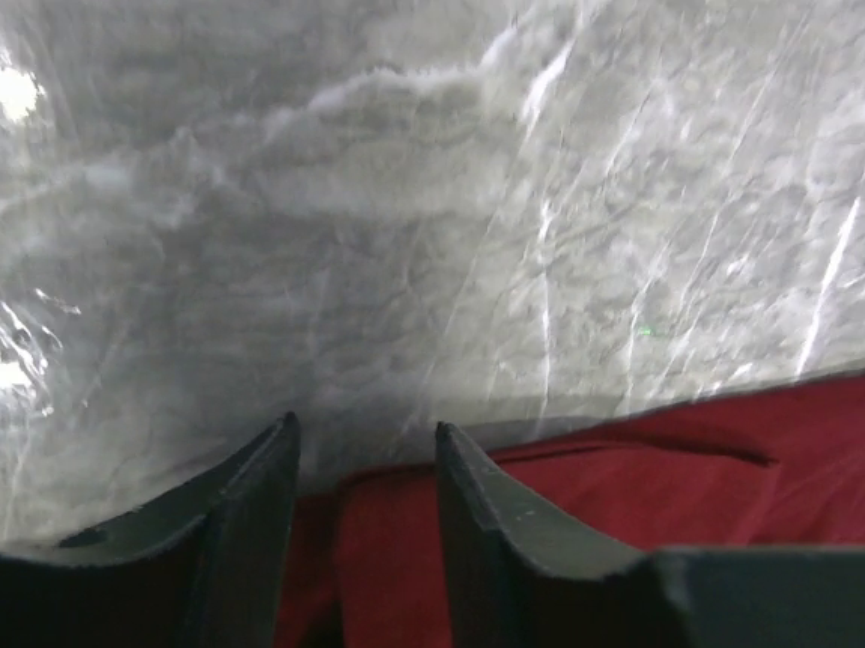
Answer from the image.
Prompt: how far is the cloth located at (763, 468) in front of gripper along the direction its pointing
[A] 0.3 cm
[B] 2.9 cm
[C] 0.7 cm
[D] 1.4 cm
Response: [B]

Prompt: How far across, left or right, is the cloth located at (763, 468) from the jaws?
[A] right: 14.5 cm
[B] left: 14.5 cm
Response: [A]

